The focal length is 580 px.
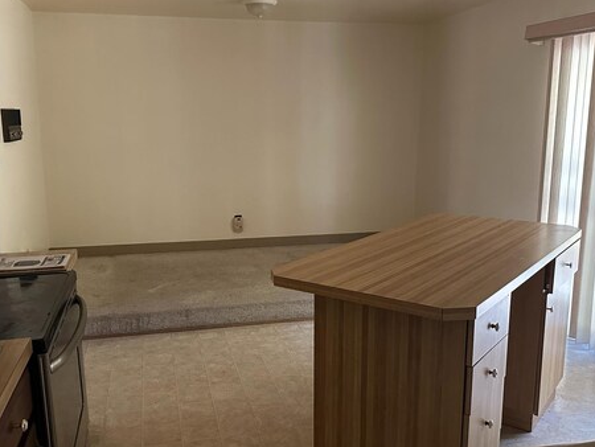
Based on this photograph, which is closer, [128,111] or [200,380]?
[200,380]

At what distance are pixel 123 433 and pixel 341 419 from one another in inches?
45.4

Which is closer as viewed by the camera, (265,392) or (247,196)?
(265,392)

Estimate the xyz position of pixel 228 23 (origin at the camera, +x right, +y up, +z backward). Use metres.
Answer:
(-0.64, 1.84, -5.33)

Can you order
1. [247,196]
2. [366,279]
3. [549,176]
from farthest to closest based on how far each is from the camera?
[247,196], [549,176], [366,279]

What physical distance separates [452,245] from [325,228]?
3.44 m

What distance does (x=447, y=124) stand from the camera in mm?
5321

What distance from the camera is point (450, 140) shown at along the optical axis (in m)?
5.28

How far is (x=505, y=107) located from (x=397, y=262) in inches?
103

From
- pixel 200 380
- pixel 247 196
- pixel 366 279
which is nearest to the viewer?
pixel 366 279

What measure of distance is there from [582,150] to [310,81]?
9.09 feet

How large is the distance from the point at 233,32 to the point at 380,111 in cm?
164

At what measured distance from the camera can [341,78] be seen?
5.71 m

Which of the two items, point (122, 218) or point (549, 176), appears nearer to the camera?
point (549, 176)

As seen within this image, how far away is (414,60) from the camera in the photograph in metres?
5.86

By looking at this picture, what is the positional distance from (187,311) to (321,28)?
3.09 meters

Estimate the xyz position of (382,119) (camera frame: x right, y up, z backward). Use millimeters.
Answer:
(858, 1046, -5878)

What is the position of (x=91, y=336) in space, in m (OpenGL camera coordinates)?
(-1.37, -0.75, -3.82)

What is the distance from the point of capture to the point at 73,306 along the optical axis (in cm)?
206

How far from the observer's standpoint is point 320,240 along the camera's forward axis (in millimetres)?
5962

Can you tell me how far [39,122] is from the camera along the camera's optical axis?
16.5 ft

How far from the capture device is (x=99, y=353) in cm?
359

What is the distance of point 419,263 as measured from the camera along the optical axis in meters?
2.24
